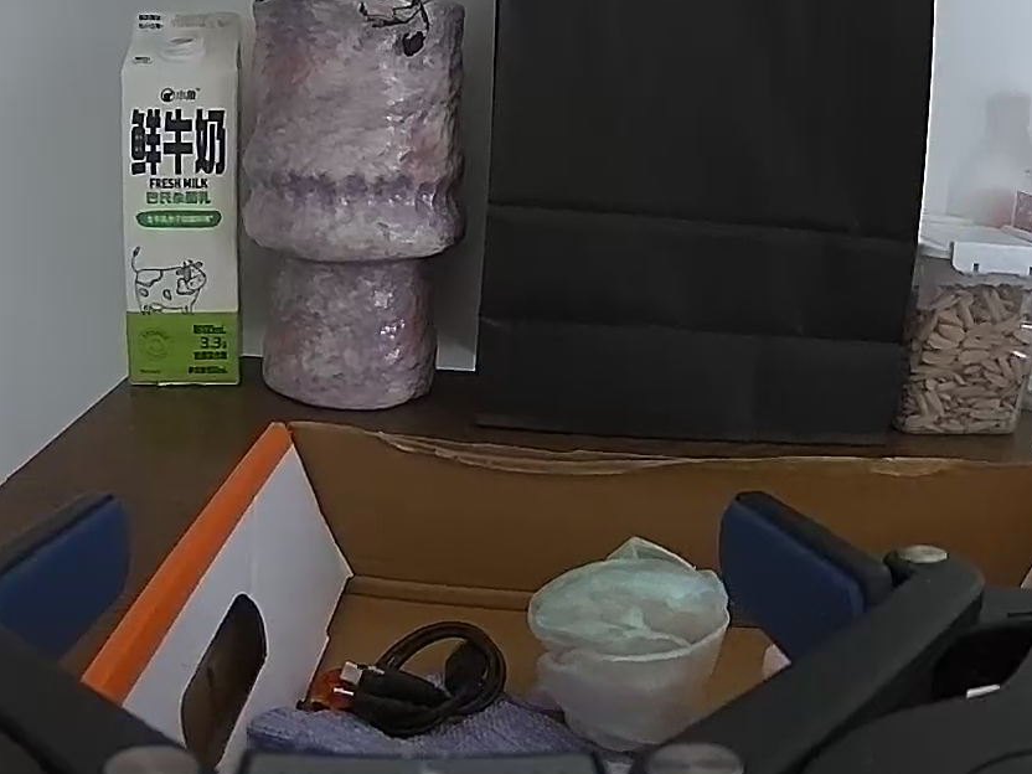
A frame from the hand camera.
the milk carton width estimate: 7.1cm
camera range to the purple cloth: 25.6cm
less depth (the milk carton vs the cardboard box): the cardboard box
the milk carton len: 23.4cm
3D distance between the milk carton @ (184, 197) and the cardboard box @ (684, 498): 35.2cm
